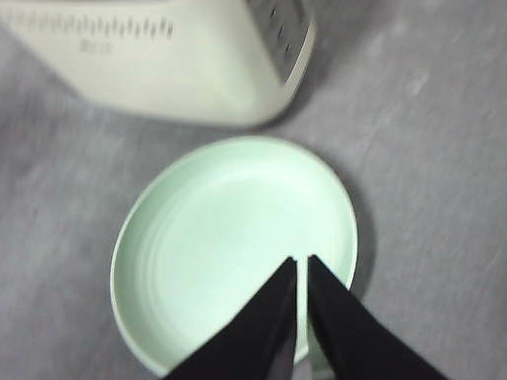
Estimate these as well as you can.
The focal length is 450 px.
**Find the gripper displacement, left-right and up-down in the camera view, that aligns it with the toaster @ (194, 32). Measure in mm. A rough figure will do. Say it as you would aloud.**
left by seventy-three millimetres; up by forty-four millimetres

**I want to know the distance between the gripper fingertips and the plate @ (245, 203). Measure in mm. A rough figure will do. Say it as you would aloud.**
two hundred seventy-three millimetres

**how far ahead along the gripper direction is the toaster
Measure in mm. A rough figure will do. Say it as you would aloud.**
two hundred fourteen millimetres

